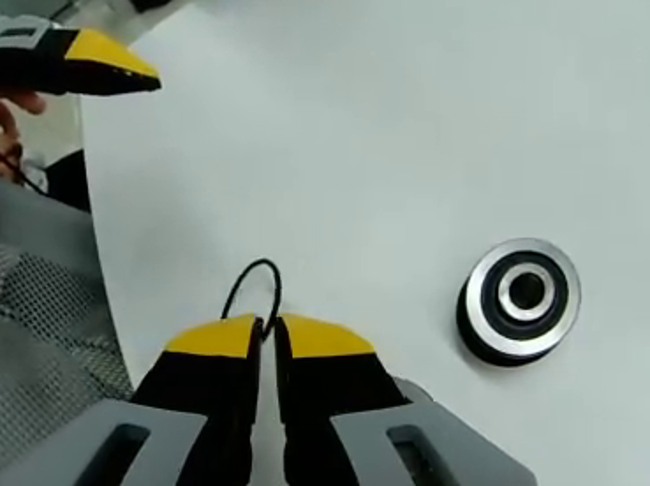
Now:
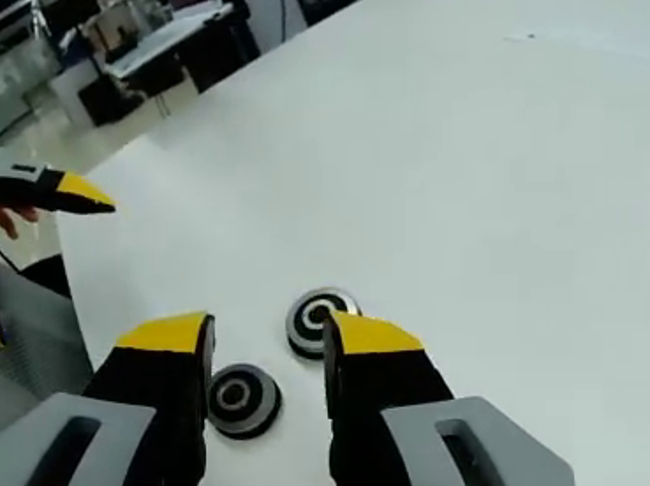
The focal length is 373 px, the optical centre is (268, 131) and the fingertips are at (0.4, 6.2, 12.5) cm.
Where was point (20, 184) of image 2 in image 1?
[12, 55]
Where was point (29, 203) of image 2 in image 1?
[28, 86]
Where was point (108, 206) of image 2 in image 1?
[147, 80]
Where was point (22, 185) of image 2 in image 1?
[15, 57]
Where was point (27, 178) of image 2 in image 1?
[21, 45]
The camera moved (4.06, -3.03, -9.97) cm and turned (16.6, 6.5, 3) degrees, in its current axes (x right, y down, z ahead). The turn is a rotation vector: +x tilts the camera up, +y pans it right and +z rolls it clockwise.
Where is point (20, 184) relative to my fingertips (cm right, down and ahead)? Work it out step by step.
In image 1: (12, 55)
Lens distortion: too large to triangulate
Depth ≈ 23.9 cm
Right of the camera ≈ -19.1 cm
Down from the camera ≈ 4.0 cm
From the fingertips = (right, down, depth) − fingertips = (-19.1, 4.0, 23.9) − (0.4, 6.2, 12.5) = (-19.5, -2.2, 11.4) cm
Between the fingers? no
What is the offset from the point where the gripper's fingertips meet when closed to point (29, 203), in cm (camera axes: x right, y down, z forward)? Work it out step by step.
In image 1: (28, 86)
Lens distortion: too large to triangulate
Depth ≈ 25.1 cm
Right of the camera ≈ -19.3 cm
Down from the camera ≈ 5.8 cm
From the fingertips = (right, down, depth) − fingertips = (-19.3, 5.8, 25.1) − (0.4, 6.2, 12.5) = (-19.7, -0.4, 12.6) cm
Between the fingers? no
